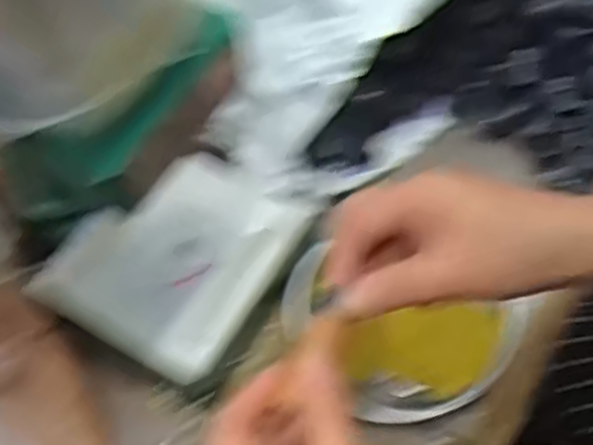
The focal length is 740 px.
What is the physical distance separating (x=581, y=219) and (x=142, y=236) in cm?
25.0

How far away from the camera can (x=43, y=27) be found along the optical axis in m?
0.263

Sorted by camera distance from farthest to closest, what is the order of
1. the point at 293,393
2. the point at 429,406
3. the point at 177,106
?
the point at 429,406 → the point at 293,393 → the point at 177,106

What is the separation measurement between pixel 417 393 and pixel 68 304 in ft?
0.686

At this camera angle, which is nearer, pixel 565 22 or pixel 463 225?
pixel 463 225

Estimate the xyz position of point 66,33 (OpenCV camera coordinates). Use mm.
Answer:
(-83, -68, 265)

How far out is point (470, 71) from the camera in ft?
1.702

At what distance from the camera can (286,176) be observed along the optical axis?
17.88 inches

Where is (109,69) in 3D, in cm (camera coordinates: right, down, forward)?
(-6.9, -5.7, 27.4)

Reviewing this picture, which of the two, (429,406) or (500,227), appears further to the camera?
(429,406)

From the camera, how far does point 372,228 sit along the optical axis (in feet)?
1.125

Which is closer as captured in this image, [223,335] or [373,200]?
[373,200]

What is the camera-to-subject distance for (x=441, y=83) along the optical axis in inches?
20.92

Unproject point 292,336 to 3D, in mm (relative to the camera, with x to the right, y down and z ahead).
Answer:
(-3, 71, 459)

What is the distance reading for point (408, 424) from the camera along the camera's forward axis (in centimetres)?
40.9

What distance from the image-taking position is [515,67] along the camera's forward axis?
502 mm

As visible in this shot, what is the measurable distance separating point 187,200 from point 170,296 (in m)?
0.062

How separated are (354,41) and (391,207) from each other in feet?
0.418

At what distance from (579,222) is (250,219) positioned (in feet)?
0.650

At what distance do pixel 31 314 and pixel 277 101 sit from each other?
0.194 m

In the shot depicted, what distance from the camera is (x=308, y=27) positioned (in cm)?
44.8

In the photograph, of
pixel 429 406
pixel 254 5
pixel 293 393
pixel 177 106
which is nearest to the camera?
pixel 177 106

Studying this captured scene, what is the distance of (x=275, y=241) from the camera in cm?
44.7
